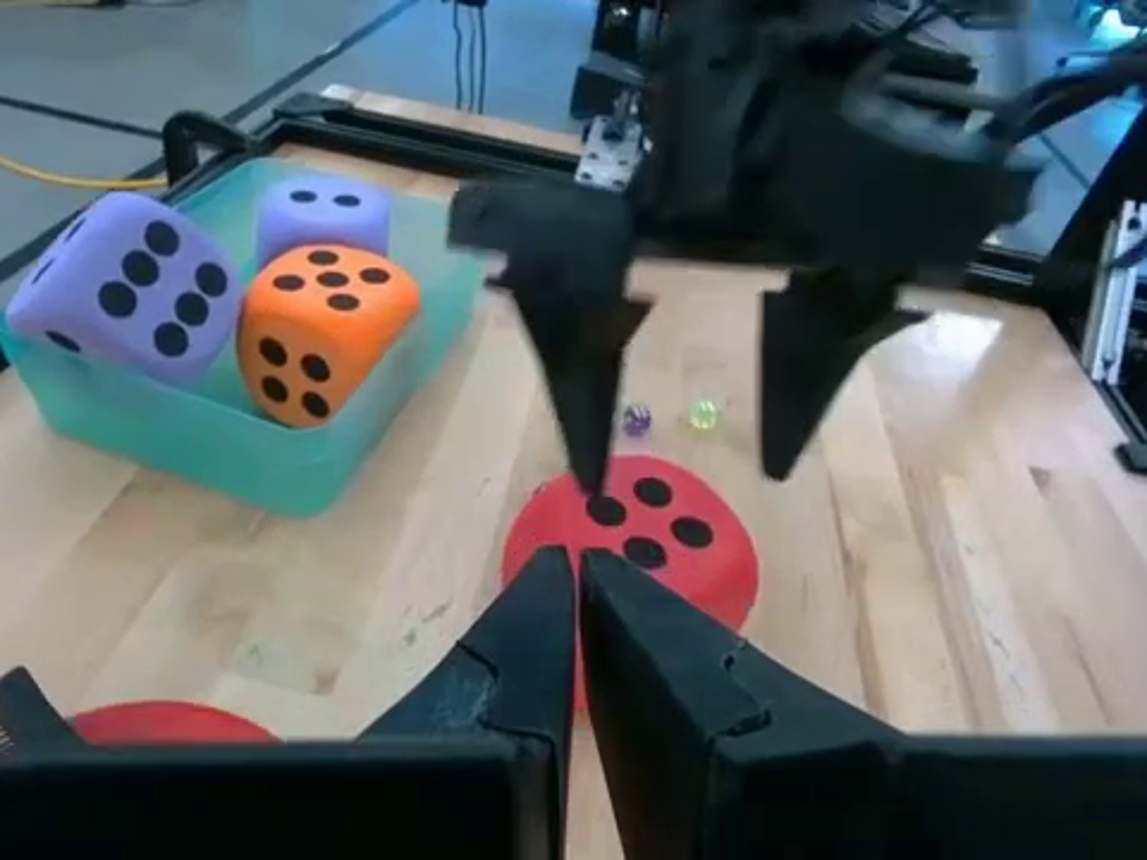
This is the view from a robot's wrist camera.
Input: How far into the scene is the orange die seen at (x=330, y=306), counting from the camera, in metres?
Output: approx. 0.39 m
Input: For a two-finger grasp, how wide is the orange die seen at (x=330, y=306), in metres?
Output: approx. 0.10 m
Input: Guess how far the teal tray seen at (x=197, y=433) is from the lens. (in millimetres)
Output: approx. 365 mm
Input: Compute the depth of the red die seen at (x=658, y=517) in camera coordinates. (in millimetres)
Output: approx. 302 mm
